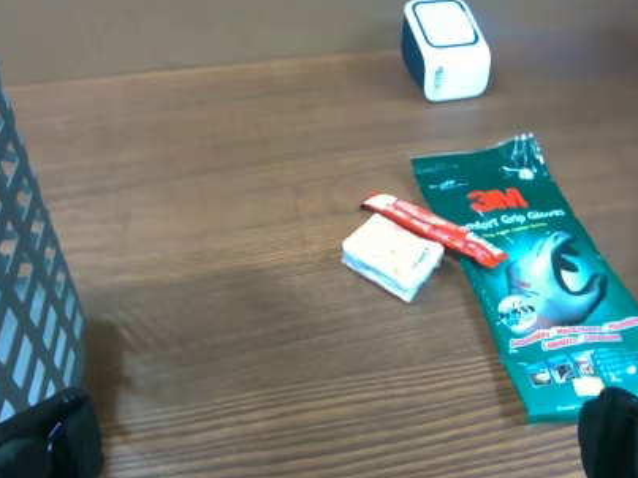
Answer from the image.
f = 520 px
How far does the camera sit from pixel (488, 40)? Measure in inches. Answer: That's 30.1 in.
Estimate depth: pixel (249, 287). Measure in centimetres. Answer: About 44.6 cm.
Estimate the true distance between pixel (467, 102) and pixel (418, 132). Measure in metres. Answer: Best guess: 0.099 m.
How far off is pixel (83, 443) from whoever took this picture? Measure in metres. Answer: Close to 0.094 m.
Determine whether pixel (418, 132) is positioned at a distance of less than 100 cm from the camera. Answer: Yes
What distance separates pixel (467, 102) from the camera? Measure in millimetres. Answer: 646 mm.
